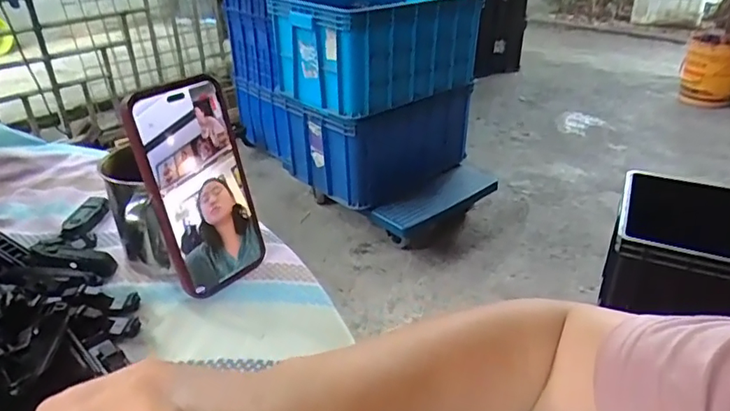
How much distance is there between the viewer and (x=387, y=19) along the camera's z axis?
1552 millimetres

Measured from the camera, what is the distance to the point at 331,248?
1.90 meters

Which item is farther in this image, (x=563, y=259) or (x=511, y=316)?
(x=563, y=259)

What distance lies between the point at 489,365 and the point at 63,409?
0.21 meters

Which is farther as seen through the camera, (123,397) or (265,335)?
(265,335)

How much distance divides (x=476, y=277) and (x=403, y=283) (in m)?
0.27

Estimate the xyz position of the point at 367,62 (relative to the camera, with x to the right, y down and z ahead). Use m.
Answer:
(0.007, -0.418, 1.582)

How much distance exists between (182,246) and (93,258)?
0.310 ft

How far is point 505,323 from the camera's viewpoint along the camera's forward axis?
12.86 inches

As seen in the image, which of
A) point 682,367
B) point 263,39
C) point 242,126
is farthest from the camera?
point 242,126

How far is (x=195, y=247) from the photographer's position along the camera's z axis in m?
0.41

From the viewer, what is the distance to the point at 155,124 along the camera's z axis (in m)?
0.37

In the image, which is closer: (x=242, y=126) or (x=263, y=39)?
(x=263, y=39)

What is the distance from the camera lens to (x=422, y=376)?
29.2 centimetres

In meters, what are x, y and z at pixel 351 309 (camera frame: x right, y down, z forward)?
(-0.041, 0.309, 1.611)

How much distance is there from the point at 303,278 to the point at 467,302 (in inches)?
53.01

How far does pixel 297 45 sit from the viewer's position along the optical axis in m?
1.71

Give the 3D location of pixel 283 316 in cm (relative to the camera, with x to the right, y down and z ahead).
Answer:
(-6.0, 8.3, 40.1)

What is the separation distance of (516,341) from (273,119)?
2259 millimetres

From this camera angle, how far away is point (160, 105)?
0.38m

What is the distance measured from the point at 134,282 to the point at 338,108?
4.183 feet

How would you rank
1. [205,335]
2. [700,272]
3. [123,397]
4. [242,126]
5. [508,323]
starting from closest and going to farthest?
[123,397] → [508,323] → [205,335] → [700,272] → [242,126]

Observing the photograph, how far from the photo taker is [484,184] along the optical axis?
2118mm
